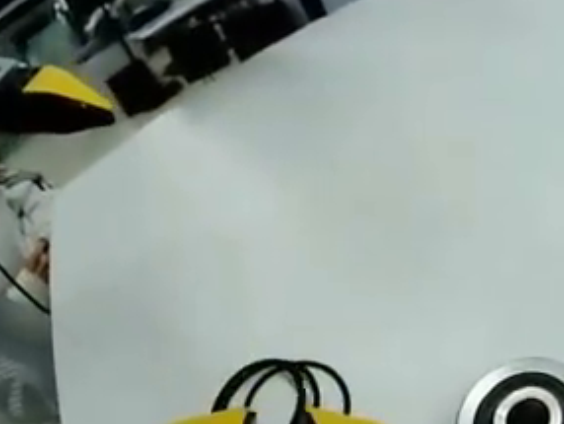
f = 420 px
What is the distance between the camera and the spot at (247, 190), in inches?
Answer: 10.9 in from the camera.
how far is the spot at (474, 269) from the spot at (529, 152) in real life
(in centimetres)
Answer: The distance is about 8.3 cm.
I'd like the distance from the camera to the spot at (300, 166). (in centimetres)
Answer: Roughly 27.3 cm from the viewpoint.
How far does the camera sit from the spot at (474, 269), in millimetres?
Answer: It's roughly 159 mm from the lens.
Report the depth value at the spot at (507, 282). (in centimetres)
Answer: 14.6 cm.
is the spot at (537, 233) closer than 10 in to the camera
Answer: yes
